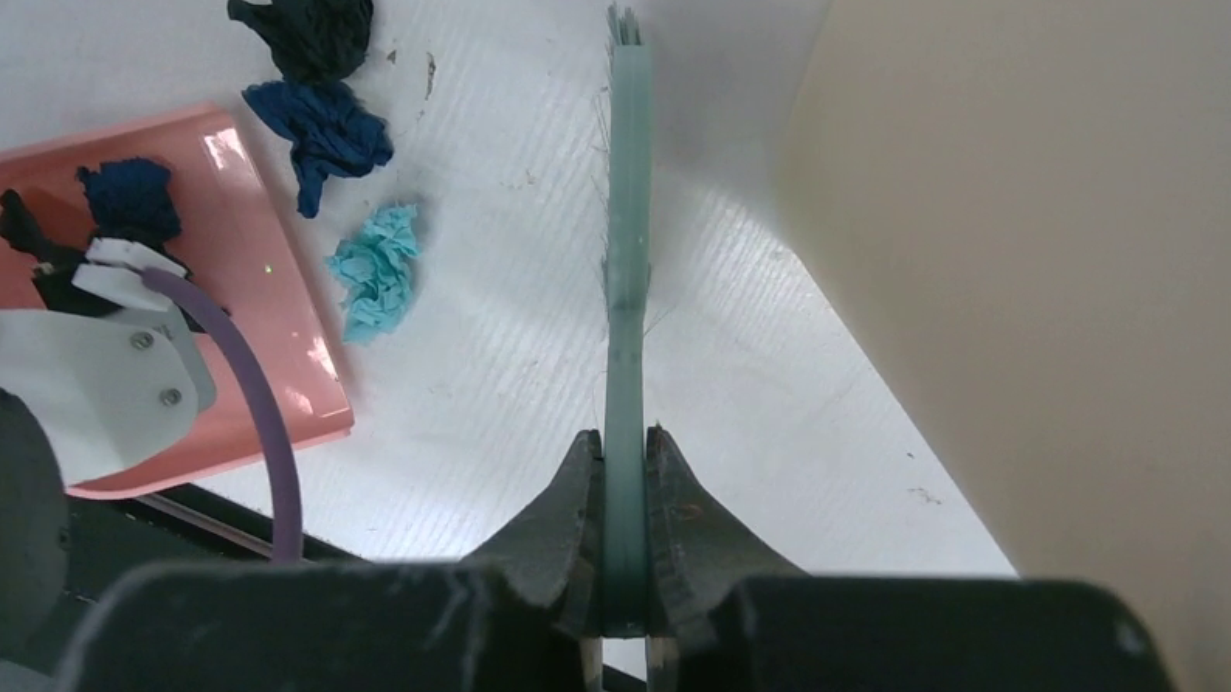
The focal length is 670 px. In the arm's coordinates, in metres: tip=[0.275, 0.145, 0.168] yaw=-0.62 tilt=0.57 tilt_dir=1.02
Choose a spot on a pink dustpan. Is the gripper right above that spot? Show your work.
Pink dustpan: at (233, 247)
Going straight down, the gripper lands at: (647, 293)
Gap right in the image ≈ -0.185 m
Gap up in the image ≈ 0.022 m
Image right, in the arm's axes = (cos(yaw), sin(yaw)) = (cos(-0.62), sin(-0.62)) = (0.814, -0.581)
Image up, in the arm's axes = (-sin(yaw), cos(yaw)) = (0.581, 0.814)
Move = gap right × image right + gap up × image up = -0.185 × (0.814, -0.581) + 0.022 × (0.581, 0.814) = (-0.138, 0.125) m
Goal = tip + move = (0.275, 0.145) + (-0.138, 0.125) = (0.137, 0.270) m
Length of the move = √((-0.138)² + 0.125²) = 0.186 m
Lined up (within 0.02 m)? 0.186 ≥ 0.02, so no
